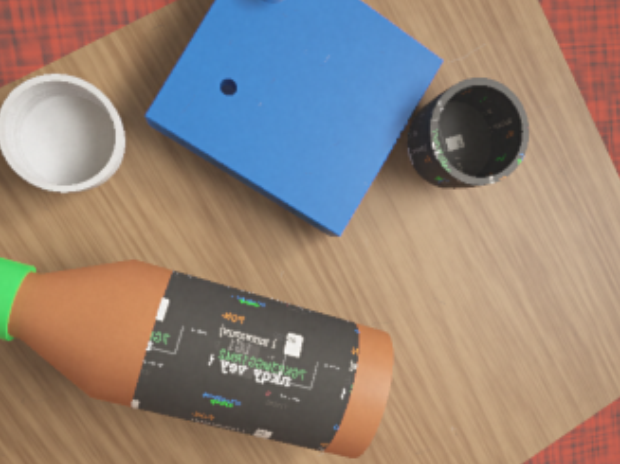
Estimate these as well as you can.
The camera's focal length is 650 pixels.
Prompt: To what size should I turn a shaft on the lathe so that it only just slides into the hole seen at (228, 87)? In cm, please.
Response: approx. 0.7 cm

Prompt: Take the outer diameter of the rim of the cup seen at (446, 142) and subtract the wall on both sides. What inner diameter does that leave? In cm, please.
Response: approx. 3.9 cm

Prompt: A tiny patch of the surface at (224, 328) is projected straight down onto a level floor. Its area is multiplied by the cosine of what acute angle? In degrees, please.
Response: approx. 31°

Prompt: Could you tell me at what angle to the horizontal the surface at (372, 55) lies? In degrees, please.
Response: approx. 0°

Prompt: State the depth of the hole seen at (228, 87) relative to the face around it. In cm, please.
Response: approx. 1.2 cm

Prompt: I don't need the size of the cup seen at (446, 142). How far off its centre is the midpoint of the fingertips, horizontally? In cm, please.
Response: approx. 14.2 cm

